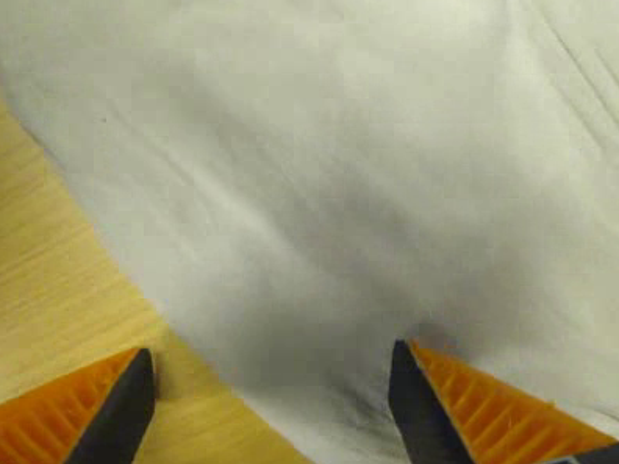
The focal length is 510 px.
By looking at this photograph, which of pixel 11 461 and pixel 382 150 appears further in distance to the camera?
pixel 382 150

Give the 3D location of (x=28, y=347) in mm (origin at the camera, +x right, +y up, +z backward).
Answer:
(-99, -52, -158)

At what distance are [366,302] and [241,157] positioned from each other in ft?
0.23

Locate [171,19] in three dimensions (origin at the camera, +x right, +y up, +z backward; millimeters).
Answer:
(-48, 83, -154)

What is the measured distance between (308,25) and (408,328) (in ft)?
0.41

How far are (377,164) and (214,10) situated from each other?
0.274 ft

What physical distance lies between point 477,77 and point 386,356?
0.392 feet

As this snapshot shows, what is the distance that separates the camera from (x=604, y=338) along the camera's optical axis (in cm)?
18.1

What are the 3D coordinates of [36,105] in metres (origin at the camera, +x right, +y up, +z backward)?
(-0.096, 0.048, -0.152)

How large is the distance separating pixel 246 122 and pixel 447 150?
0.07 meters

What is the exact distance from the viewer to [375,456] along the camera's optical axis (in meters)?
0.17

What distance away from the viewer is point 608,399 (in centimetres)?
18.1

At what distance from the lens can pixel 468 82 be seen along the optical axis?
0.17 metres

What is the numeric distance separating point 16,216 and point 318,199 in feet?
0.35

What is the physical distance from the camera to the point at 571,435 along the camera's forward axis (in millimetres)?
100

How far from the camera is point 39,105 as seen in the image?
0.500 feet

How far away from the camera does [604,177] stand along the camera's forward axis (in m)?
0.18

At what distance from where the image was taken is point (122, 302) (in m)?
0.16

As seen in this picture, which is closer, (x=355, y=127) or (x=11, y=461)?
(x=11, y=461)

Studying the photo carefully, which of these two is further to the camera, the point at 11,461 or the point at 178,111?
the point at 178,111

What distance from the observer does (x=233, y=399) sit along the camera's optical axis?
16.9 cm
